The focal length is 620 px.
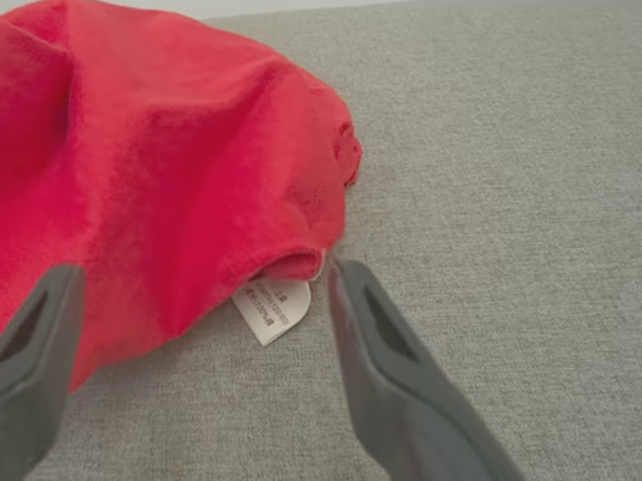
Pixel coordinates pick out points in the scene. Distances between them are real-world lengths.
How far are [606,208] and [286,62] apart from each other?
0.135m

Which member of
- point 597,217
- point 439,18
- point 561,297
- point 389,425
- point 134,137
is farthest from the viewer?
point 439,18

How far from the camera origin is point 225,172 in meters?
0.198

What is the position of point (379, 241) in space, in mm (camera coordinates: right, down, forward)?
(22, 0, 237)

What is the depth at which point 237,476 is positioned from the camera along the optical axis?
0.172 m

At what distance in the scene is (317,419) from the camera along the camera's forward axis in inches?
7.27

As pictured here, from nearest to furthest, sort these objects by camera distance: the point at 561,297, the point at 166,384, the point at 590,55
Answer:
the point at 166,384 → the point at 561,297 → the point at 590,55

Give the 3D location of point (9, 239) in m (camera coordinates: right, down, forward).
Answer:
(-0.084, 0.000, 0.155)

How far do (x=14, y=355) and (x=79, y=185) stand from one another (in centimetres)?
9.1

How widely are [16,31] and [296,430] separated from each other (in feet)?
0.464

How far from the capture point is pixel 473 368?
19.8 cm

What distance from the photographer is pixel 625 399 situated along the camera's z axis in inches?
7.60

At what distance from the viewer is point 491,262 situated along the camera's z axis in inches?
9.08

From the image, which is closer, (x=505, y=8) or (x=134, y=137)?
(x=134, y=137)

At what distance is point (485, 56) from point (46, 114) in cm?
25.3

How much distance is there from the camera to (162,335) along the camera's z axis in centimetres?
18.1

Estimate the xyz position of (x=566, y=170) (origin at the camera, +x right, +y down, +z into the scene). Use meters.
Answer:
(0.100, -0.029, 0.270)

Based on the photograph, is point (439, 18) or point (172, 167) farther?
point (439, 18)

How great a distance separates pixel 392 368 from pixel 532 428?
116 millimetres

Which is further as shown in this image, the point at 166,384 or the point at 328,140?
the point at 328,140

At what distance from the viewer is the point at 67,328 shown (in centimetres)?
9.4

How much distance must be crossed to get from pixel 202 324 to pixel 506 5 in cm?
31.9

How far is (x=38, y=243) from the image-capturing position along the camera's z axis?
158mm
